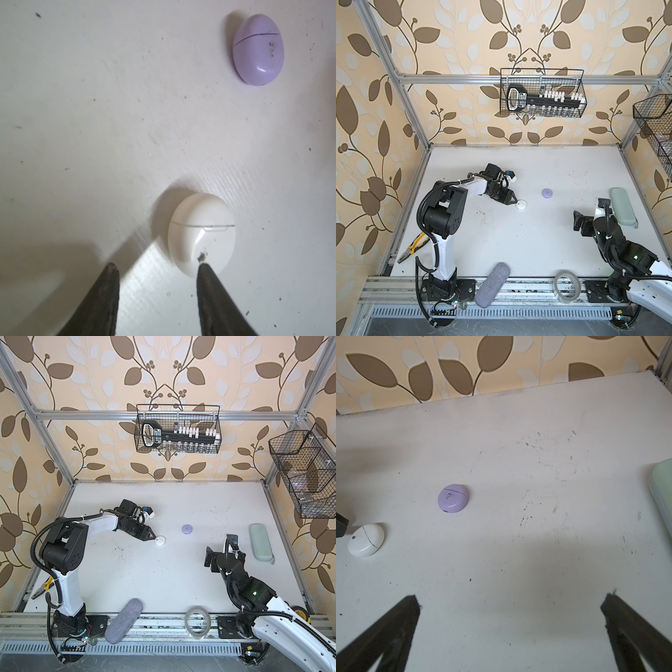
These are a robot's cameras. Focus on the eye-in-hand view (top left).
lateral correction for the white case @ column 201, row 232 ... right
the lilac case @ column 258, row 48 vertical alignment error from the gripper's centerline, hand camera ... up: 9.9 centimetres
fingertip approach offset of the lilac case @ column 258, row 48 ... 9.7 centimetres
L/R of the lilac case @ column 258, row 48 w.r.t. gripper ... right
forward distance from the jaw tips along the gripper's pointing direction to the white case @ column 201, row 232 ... 2.1 centimetres
